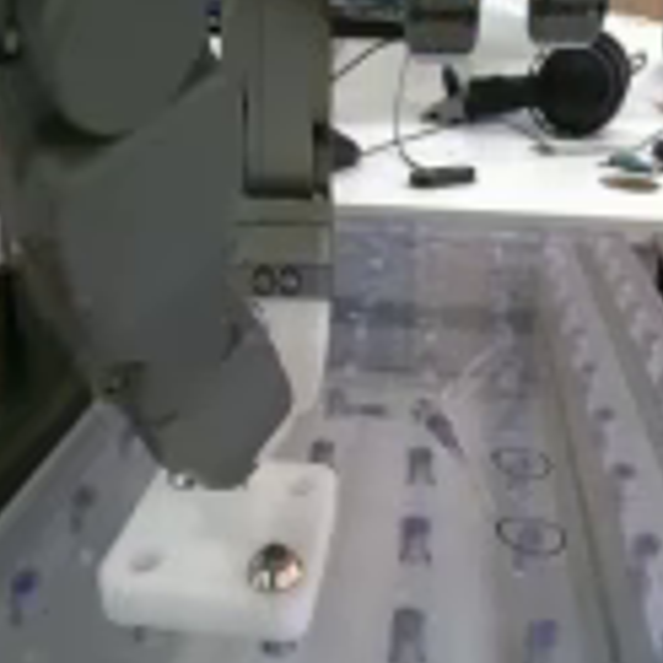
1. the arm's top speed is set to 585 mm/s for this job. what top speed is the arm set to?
585 mm/s
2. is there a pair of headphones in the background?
yes, there's a black pair at the back.
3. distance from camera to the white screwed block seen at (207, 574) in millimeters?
about 138 millimeters
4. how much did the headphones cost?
can't tell from the photo
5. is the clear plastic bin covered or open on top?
open on top
